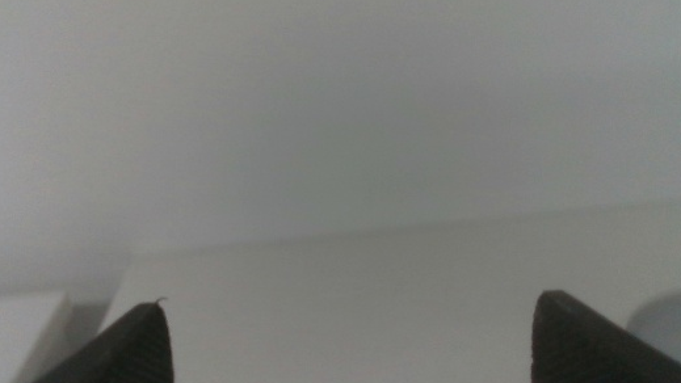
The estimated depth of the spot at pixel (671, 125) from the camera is 67.8 centimeters.
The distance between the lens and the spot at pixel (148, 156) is 64.4 centimeters.
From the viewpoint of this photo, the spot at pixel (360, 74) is 62.4 centimeters away.
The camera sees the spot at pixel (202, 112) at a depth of 62.8 centimeters.
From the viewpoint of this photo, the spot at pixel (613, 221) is 70.0 centimeters away.
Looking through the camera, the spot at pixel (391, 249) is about 68.2 centimeters away.
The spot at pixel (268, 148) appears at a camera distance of 65.1 centimeters.
